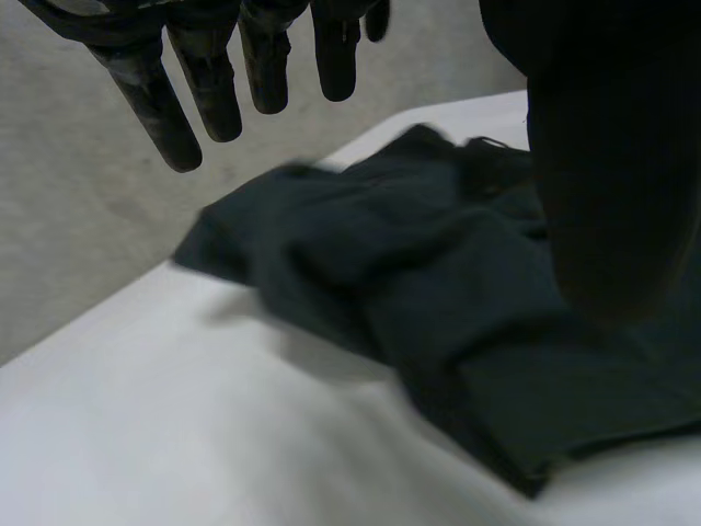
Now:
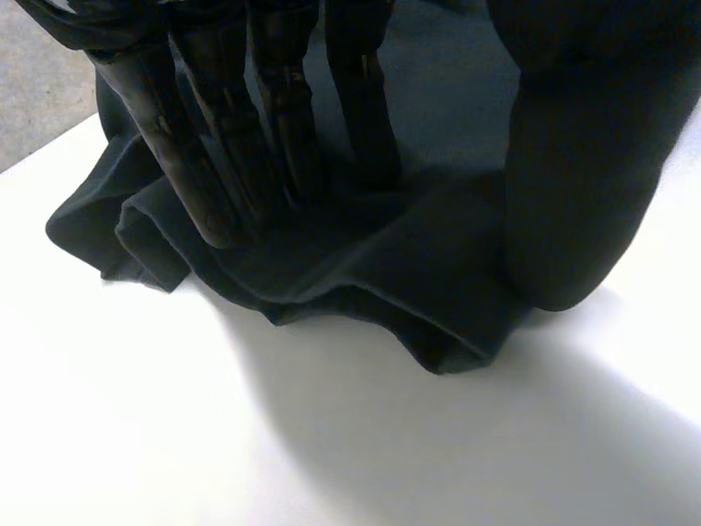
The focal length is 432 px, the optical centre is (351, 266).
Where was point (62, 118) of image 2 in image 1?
[41, 328]
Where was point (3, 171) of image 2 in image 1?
out of view
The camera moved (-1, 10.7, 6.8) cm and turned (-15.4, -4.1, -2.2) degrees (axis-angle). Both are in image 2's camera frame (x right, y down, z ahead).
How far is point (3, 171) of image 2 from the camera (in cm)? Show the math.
Match in image 1: out of view, so can't triangulate
Depth by eye ~ 57.3 cm
